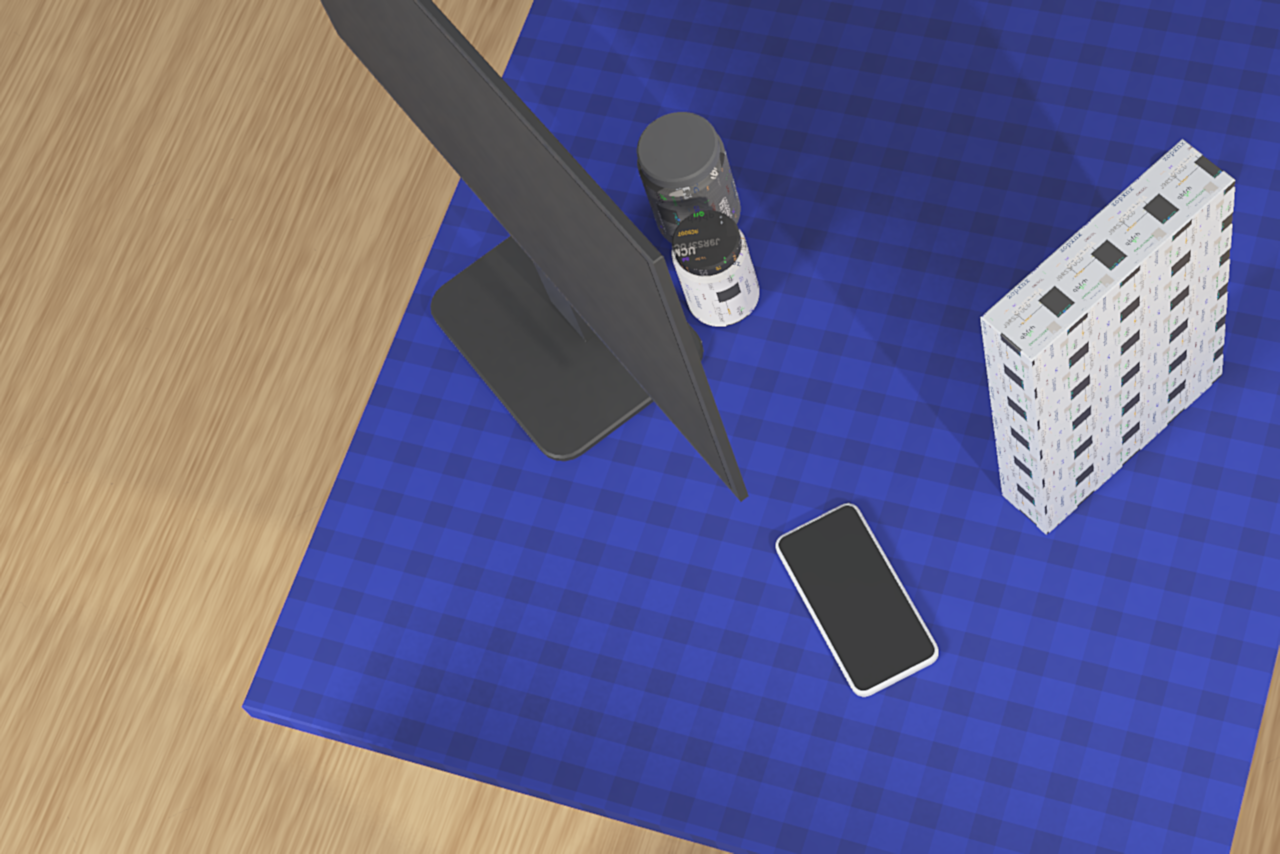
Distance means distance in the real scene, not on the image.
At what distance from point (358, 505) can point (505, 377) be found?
0.169m

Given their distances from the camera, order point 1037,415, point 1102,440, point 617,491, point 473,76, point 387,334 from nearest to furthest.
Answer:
point 473,76 < point 1037,415 < point 1102,440 < point 617,491 < point 387,334

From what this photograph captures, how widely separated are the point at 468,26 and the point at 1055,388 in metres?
1.632

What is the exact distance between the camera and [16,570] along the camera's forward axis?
291.3cm

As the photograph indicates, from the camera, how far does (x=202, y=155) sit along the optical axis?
10.304ft

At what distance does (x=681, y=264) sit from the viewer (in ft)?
6.441

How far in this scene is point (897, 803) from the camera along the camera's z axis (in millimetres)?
1826

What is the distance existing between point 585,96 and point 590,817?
0.874m

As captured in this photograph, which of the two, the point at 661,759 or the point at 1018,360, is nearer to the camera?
the point at 1018,360

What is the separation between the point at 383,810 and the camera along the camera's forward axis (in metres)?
2.682

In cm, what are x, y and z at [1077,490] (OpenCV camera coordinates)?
(35.1, 5.1, 187.8)

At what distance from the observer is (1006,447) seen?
1820mm

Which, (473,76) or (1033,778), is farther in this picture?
(1033,778)

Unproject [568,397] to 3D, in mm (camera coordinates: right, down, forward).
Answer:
(-62, -26, 2028)

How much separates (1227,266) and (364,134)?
158.5 centimetres

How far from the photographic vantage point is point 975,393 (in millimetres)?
1967

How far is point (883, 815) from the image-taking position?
5.983ft
